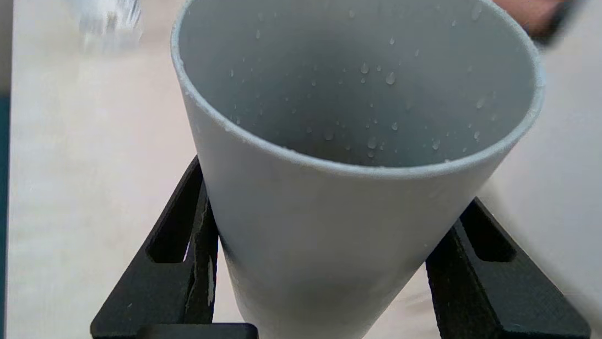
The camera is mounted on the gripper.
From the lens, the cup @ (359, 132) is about 12.0cm away.
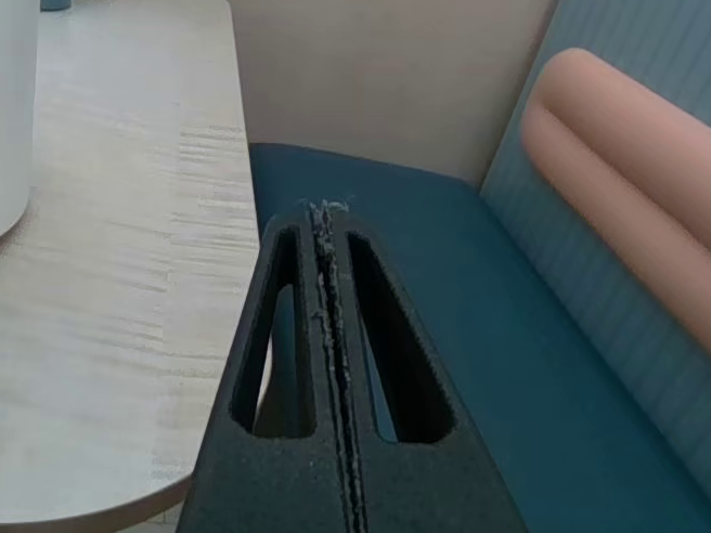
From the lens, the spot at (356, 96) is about 148.9cm away.
